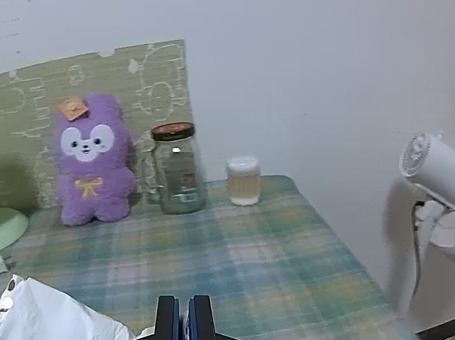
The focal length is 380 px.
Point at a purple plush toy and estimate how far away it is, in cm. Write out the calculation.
Pixel: (96, 184)
Edges: (57, 162), (128, 155)
Apparent span = √((128 − 57)² + (162 − 155)²) = 71 px
Real span ≈ 12.2 cm
Distance from the camera = focal length × real span ÷ apparent span = 380 × 12.2 ÷ 71 = 65.3 cm
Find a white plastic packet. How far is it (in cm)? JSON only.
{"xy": [45, 331], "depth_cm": 11.8}
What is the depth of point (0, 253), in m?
0.579
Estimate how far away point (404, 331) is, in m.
0.318
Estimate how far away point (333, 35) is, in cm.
62.4
